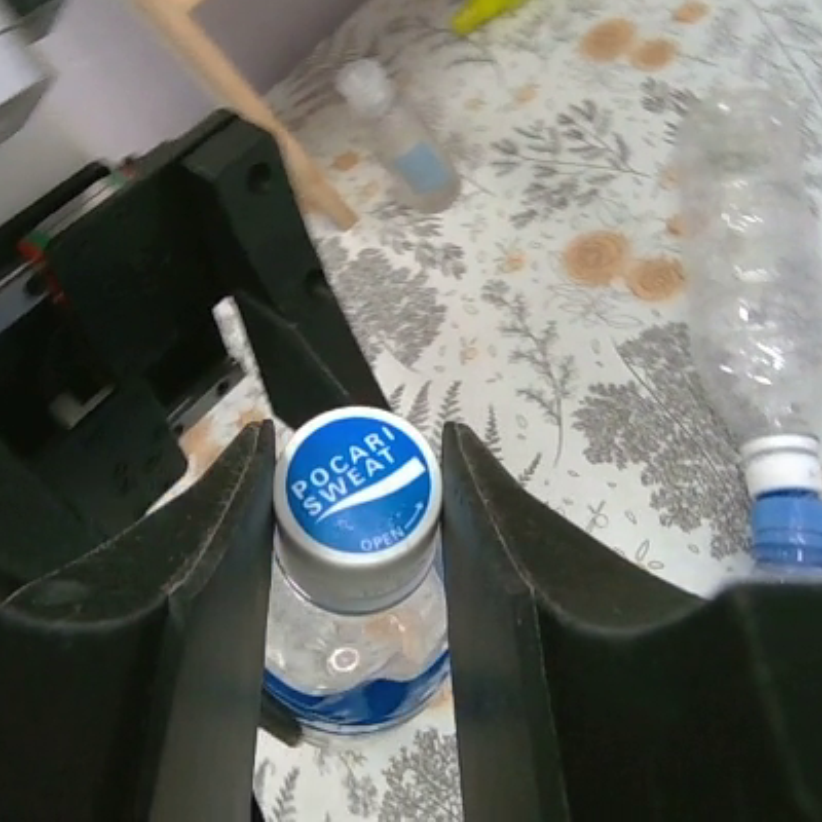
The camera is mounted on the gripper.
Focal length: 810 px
1. From the camera's point of view, which way should the gripper move to get away from the white cap at x=783, y=463, right or left? Format: JSON
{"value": "left"}
2. Which half of the picture (left or right) would you mask so that the white cap at x=783, y=463 stays visible? Format: JSON
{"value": "left"}
3. If a flash went off at the camera, which object would its light reach last, the blue-capped bottle at x=358, y=607 or the white cap at x=783, y=463? Format: JSON
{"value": "the white cap"}
4. If the camera moved only as far as the white cap at x=783, y=463 is away, would it still fall short of the blue-capped bottle at x=358, y=607? Format: JSON
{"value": "no"}
